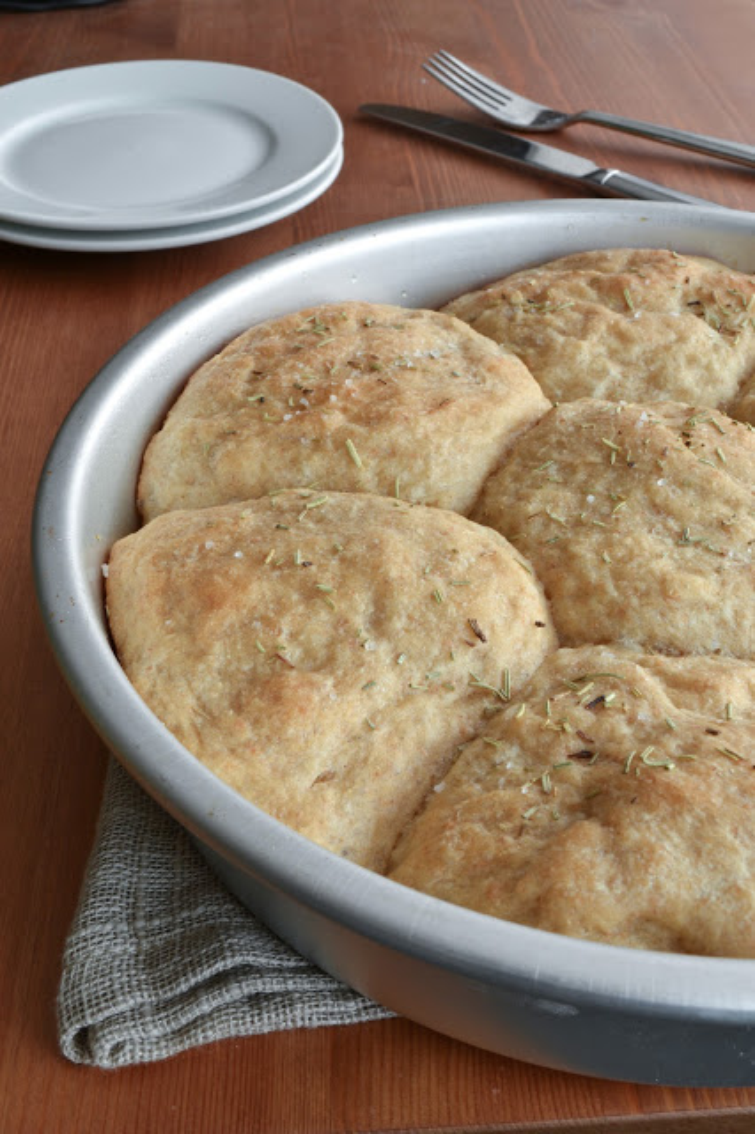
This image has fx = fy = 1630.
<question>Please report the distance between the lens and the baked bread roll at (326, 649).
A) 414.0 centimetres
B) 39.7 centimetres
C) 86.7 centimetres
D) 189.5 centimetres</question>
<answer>B</answer>
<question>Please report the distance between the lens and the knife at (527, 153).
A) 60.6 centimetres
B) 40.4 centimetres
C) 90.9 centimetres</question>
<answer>A</answer>
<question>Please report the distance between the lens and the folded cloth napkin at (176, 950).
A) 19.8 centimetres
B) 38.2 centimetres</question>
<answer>B</answer>
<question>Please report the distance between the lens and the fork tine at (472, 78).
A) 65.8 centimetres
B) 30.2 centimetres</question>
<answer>A</answer>
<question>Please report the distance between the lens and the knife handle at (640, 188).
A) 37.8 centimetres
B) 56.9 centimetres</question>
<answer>B</answer>
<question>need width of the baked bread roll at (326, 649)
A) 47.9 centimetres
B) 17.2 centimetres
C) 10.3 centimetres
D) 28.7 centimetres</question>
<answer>C</answer>
